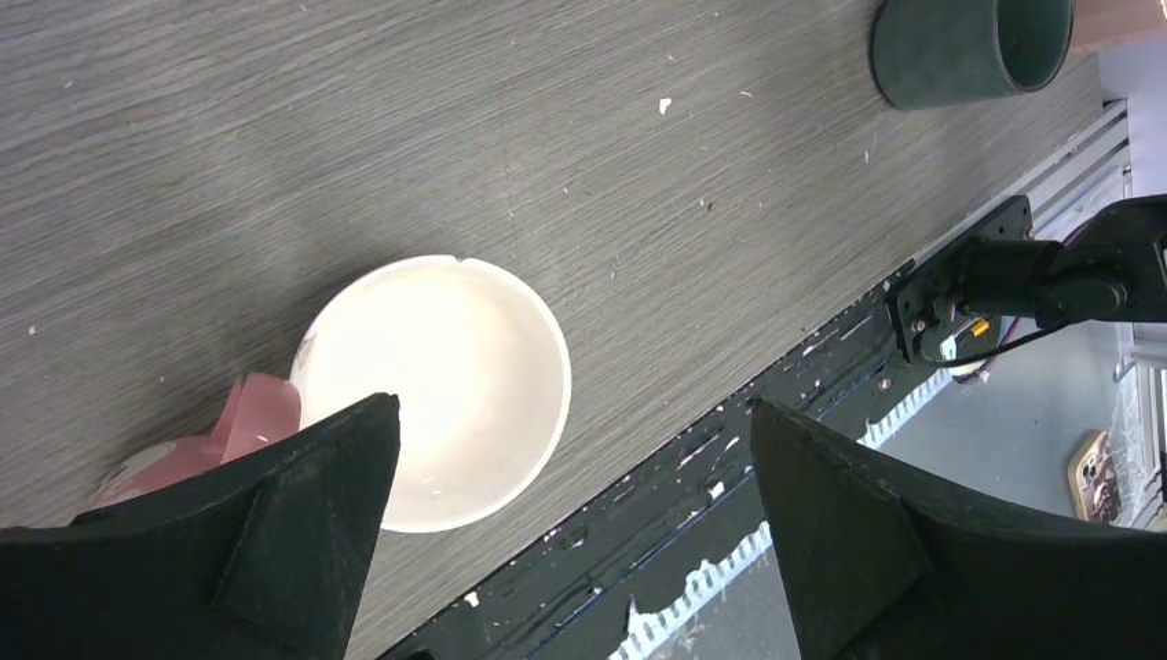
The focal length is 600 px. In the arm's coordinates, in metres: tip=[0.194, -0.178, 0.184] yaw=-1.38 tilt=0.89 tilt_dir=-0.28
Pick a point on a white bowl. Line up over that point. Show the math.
White bowl: at (439, 333)
Where the gripper would land: (421, 341)
Error right in the image ≈ 0.009 m
Error up in the image ≈ 0.003 m
Image right, in the arm's axes = (cos(yaw), sin(yaw)) = (cos(-1.38), sin(-1.38)) = (0.190, -0.982)
Image up, in the arm's axes = (-sin(yaw), cos(yaw)) = (0.982, 0.190)
Move = error right × image right + error up × image up = 0.009 × (0.190, -0.982) + 0.003 × (0.982, 0.190) = (0.005, -0.008) m
New position = tip + move = (0.194, -0.178) + (0.005, -0.008) = (0.199, -0.186) m
Distance to move = √(0.005² + (-0.008)²) = 0.009 m
Lined up before the move (within 0.02 m)? 0.009 < 0.02, so yes
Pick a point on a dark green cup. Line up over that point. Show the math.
Dark green cup: at (962, 51)
Where the gripper would land: (421, 341)
Error right in the image ≈ 0.325 m
Error up in the image ≈ 0.168 m
Image right, in the arm's axes = (cos(yaw), sin(yaw)) = (cos(-1.38), sin(-1.38)) = (0.190, -0.982)
Image up, in the arm's axes = (-sin(yaw), cos(yaw)) = (0.982, 0.190)
Move = error right × image right + error up × image up = 0.325 × (0.190, -0.982) + 0.168 × (0.982, 0.190) = (0.227, -0.287) m
New position = tip + move = (0.194, -0.178) + (0.227, -0.287) = (0.421, -0.465) m
Distance to move = √(0.227² + (-0.287)²) = 0.366 m
Lined up before the move (within 0.02 m)? 0.366 ≥ 0.02, so no
